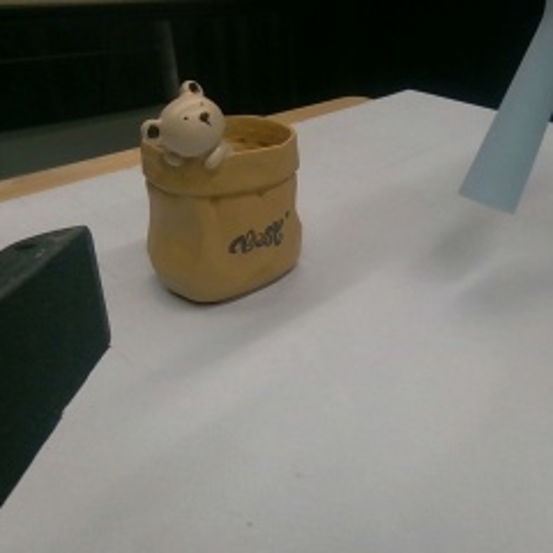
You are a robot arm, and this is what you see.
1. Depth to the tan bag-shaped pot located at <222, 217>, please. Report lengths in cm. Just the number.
23.5
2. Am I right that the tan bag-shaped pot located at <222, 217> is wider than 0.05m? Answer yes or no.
Yes.
